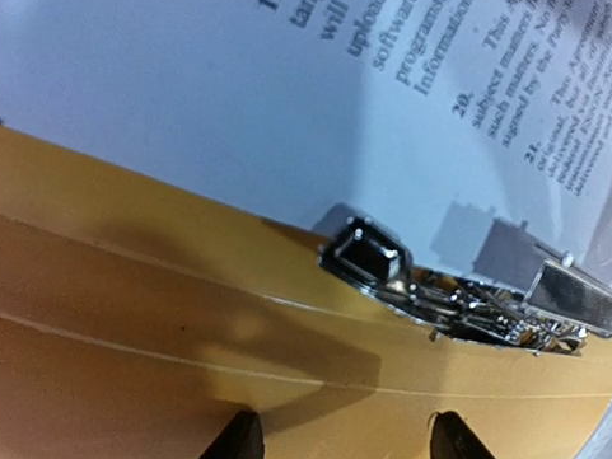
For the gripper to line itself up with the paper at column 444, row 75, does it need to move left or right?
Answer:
Right
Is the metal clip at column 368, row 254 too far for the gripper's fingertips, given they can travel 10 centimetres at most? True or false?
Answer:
False
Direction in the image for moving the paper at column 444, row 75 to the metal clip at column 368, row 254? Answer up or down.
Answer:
Down
